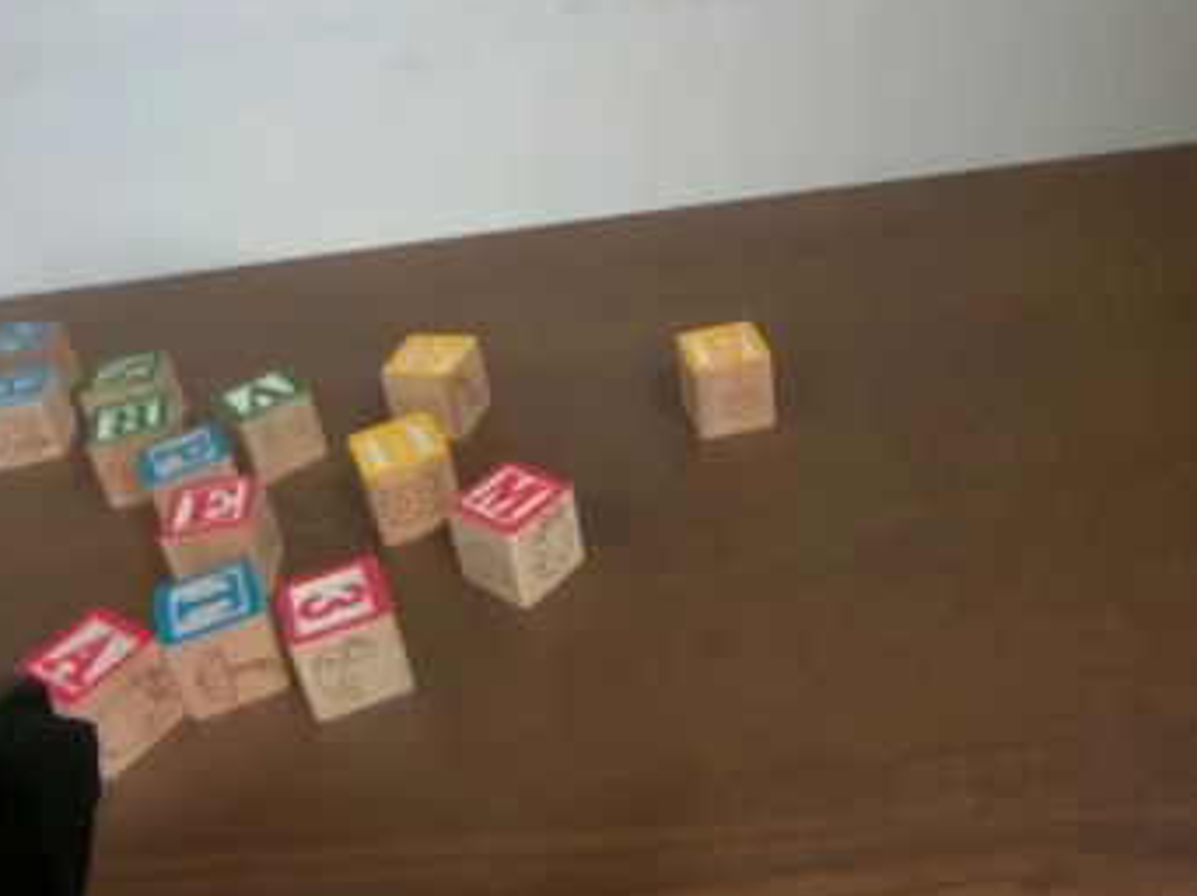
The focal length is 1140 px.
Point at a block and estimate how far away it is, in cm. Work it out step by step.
Pixel: (337, 621)
Edges: (324, 573), (363, 707)
Apparent span = √((363 - 324)² + (707 - 573)²) = 140 px
Physical span ≈ 4.1 cm
Depth = focal length · physical span / apparent span = 1140 · 4.1 / 140 = 33.4 cm
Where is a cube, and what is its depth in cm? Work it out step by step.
Pixel: (222, 645)
Edges: (196, 574), (240, 704)
Apparent span = √((240 - 196)² + (704 - 574)²) = 137 px
Physical span ≈ 4.1 cm
Depth = focal length · physical span / apparent span = 1140 · 4.1 / 137 = 34.1 cm
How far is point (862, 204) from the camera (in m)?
0.606
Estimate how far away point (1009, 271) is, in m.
0.522
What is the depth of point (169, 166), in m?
0.606
